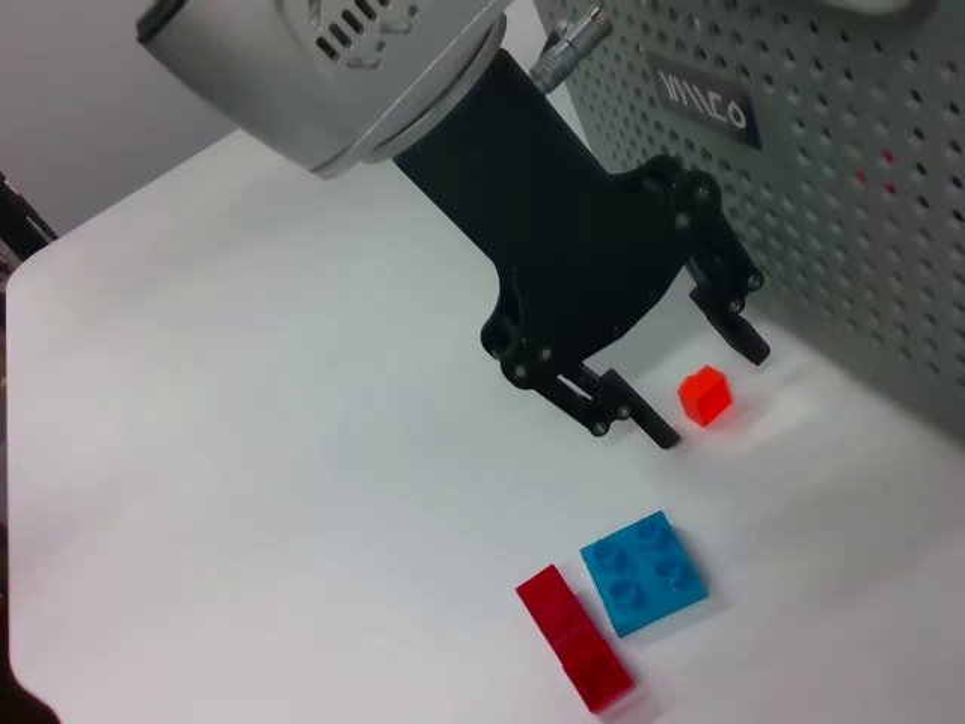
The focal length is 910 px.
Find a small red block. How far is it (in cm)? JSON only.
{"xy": [704, 392], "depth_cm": 33.0}
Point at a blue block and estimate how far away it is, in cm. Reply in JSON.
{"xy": [644, 573], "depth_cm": 29.7}
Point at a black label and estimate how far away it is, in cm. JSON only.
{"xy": [712, 101], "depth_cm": 28.7}
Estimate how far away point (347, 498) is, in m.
0.384
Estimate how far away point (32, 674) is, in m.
0.385
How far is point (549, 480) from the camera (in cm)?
34.9
